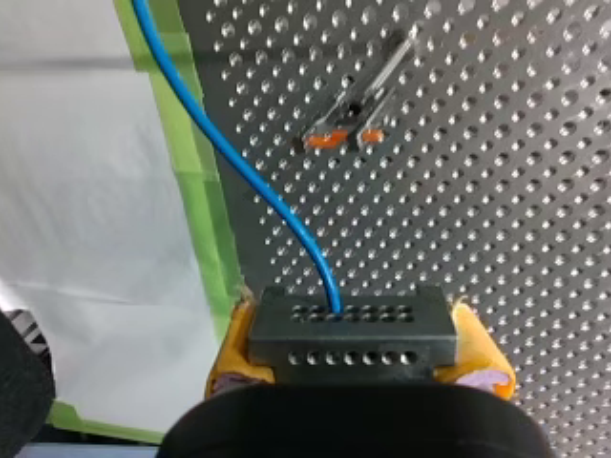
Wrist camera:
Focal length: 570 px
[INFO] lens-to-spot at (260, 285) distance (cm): 51.4
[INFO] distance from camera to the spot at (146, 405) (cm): 68.4
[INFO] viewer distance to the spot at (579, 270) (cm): 40.8
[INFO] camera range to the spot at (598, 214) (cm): 38.0
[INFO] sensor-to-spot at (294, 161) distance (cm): 43.6
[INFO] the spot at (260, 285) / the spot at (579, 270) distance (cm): 26.3
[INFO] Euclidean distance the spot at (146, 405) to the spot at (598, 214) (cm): 53.6
